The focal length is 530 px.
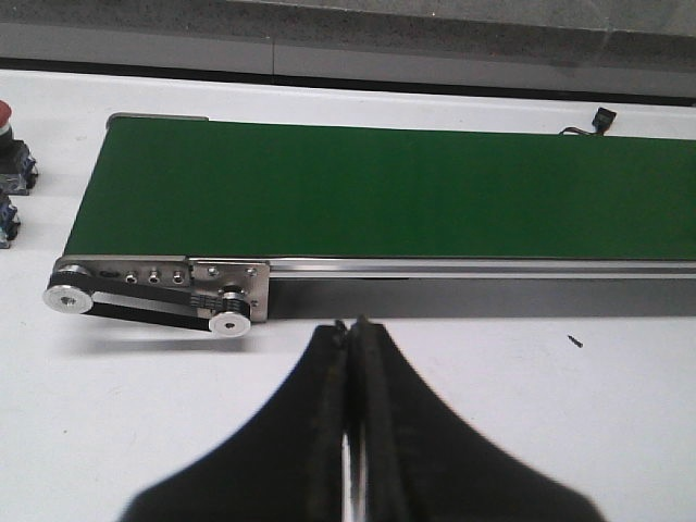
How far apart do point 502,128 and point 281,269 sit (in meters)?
0.366

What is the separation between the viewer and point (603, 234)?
404mm

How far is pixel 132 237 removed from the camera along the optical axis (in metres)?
0.349

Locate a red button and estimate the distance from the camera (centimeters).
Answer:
[3,111], 41.4 centimeters

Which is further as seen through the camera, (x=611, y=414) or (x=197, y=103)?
(x=197, y=103)

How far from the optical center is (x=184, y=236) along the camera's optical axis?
355 millimetres

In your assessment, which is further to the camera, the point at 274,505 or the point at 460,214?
the point at 460,214

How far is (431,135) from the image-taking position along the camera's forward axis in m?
0.466

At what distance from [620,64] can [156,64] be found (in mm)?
538

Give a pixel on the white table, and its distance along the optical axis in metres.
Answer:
(164, 436), 0.333 metres

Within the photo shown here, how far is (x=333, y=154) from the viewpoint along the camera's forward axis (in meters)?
0.433

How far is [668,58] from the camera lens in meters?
0.636

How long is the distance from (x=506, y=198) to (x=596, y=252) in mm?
76

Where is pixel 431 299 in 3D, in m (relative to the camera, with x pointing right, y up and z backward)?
(0.067, -0.051, -0.433)

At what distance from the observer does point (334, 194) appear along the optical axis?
40.1 centimetres

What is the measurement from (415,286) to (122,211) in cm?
23.0

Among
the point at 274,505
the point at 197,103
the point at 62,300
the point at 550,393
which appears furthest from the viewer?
the point at 197,103

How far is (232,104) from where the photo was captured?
57.9 centimetres

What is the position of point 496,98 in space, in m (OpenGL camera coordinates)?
(0.180, 0.169, -0.654)
